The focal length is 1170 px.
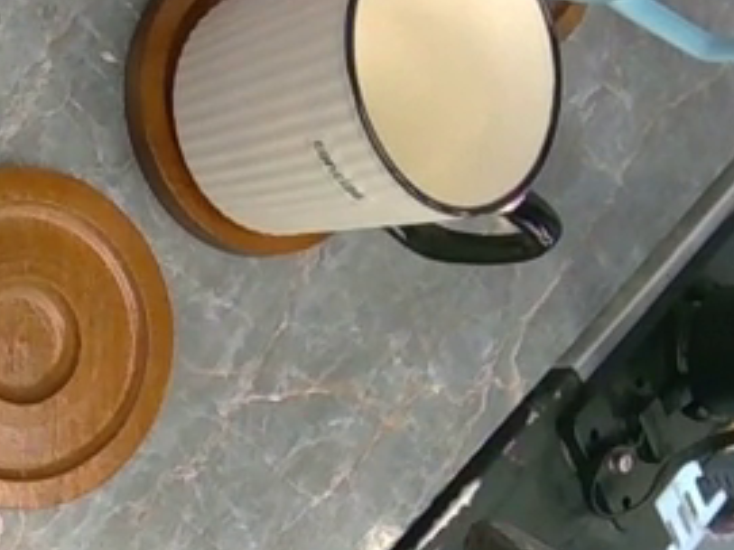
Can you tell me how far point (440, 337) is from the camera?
0.504m

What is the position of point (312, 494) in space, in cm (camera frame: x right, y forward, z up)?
(-2.2, 45.3, -8.5)

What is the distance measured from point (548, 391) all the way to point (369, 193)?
22.2 cm

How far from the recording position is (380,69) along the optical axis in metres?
0.390

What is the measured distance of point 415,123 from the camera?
387mm

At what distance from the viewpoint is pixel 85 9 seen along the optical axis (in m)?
0.395

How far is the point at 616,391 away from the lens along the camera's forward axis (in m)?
0.566

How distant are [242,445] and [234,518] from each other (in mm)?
27

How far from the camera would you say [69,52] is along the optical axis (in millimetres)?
390

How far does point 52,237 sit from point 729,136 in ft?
1.310

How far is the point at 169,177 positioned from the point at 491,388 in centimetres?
19.0

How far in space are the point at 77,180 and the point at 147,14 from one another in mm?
68

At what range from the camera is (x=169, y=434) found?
410 millimetres

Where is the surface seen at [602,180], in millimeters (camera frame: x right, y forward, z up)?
(104, 579, 42)

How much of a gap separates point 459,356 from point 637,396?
109 mm

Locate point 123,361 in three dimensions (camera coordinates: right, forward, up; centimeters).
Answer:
(-8.2, 38.7, -2.9)

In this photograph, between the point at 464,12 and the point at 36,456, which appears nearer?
the point at 36,456

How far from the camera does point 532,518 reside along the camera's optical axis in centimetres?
53.6

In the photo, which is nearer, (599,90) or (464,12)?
(464,12)

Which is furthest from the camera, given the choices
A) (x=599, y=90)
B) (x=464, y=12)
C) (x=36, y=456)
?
(x=599, y=90)

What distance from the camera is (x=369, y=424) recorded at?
1.560ft

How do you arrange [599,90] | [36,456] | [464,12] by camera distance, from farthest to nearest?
[599,90]
[464,12]
[36,456]
